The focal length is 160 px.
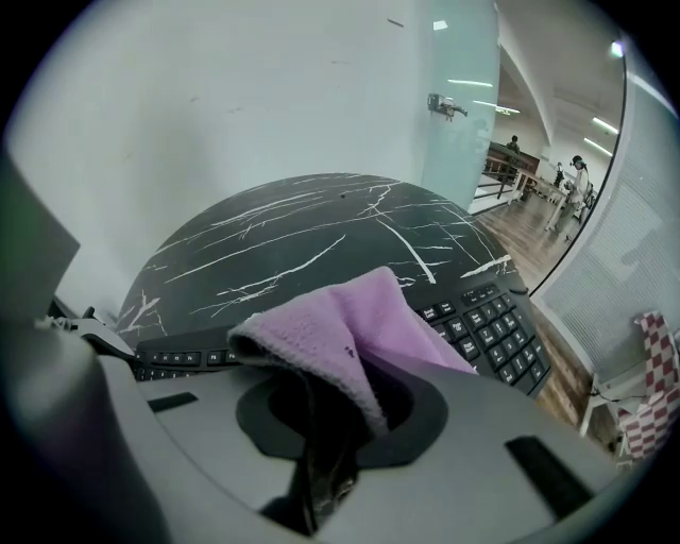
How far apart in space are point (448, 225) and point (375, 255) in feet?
0.588

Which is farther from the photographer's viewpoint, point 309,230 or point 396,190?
point 396,190

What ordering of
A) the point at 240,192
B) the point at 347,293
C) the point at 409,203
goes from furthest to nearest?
the point at 240,192 → the point at 409,203 → the point at 347,293

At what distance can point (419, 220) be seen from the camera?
11.12 inches

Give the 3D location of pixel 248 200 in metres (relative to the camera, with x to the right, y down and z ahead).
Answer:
(-0.283, -0.209, 0.417)

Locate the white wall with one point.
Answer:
[267,96]

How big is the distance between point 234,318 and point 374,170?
791 mm

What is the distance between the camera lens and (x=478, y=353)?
0.328 feet

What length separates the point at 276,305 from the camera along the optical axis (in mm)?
168

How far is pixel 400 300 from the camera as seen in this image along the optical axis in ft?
0.393

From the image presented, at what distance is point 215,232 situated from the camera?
0.301 meters

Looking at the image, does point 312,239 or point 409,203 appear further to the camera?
point 409,203

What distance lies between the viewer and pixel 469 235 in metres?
0.247

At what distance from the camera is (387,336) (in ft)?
0.356

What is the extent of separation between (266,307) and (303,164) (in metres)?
0.578

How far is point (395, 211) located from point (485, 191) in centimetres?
330.8

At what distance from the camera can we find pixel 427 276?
7.34 inches

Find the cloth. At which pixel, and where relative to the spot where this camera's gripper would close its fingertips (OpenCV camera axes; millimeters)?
(352,318), offset (14, -19, 4)

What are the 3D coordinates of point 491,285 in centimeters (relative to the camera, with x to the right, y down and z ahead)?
(16.9, 1.7, 14.4)
